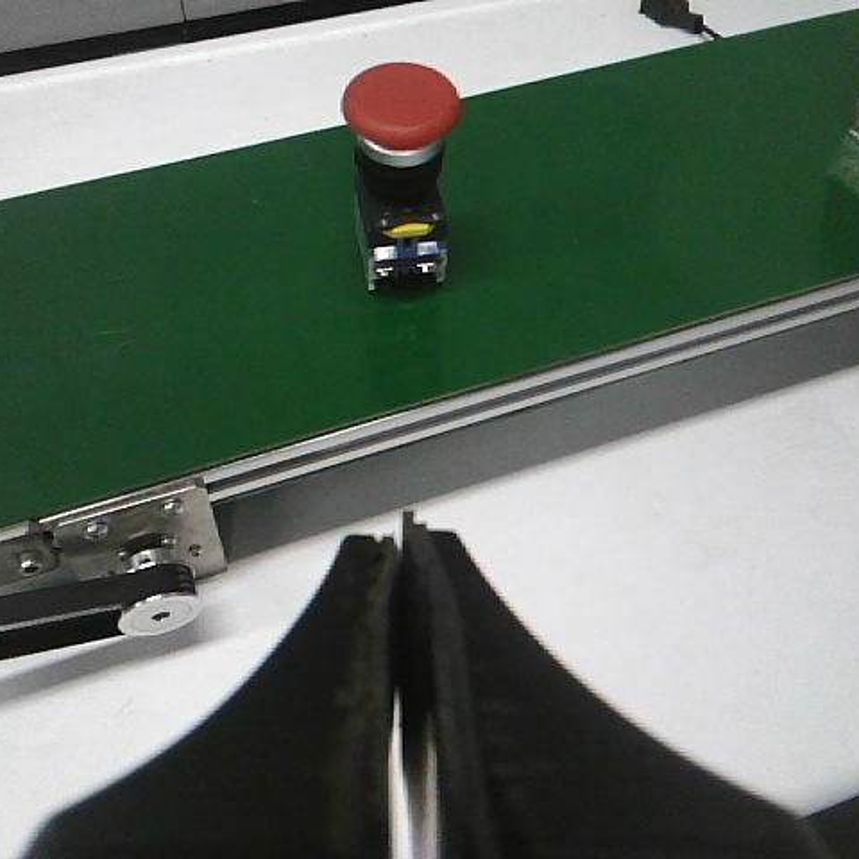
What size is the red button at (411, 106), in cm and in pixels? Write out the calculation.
True size ≈ 3.7 cm
Edges: (342, 106), (460, 106)
Apparent size = 460 − 342 = 118 px
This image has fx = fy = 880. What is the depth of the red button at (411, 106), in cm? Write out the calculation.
Distance = focal length × true size ÷ apparent size = 880 × 3.7 ÷ 118 = 27.6 cm
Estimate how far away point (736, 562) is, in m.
0.347
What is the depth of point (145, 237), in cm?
34.7
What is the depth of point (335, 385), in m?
0.307
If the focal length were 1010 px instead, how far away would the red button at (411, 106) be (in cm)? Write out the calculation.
Distance = focal length × true size ÷ apparent size = 1010 × 3.7 ÷ 118 = 31.7 cm
